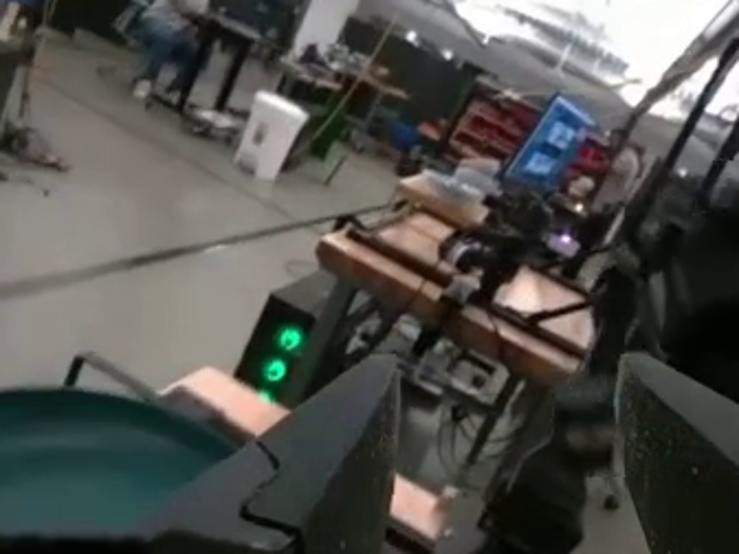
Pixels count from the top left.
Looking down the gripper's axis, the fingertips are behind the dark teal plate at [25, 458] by 0.212 m.
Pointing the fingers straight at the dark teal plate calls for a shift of 0.233 m left and 0.165 m down.
